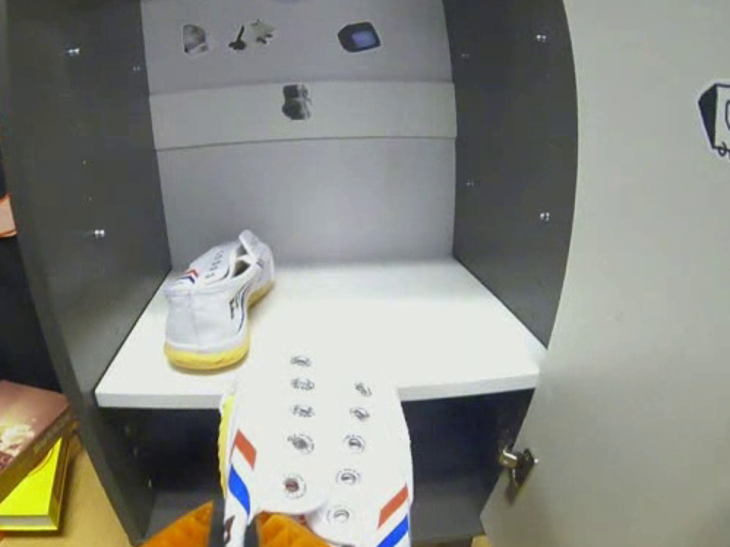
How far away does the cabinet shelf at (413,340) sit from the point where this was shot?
The depth is 39.9 centimeters.
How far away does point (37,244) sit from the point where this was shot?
The depth is 23.6 centimeters.
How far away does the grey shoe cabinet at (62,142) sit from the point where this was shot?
The depth is 26.7 centimeters.
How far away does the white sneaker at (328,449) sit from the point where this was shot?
The depth is 14.7 centimeters.
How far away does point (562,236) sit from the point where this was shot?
The depth is 34.7 centimeters.
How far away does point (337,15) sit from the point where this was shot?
The depth is 47.3 centimeters.
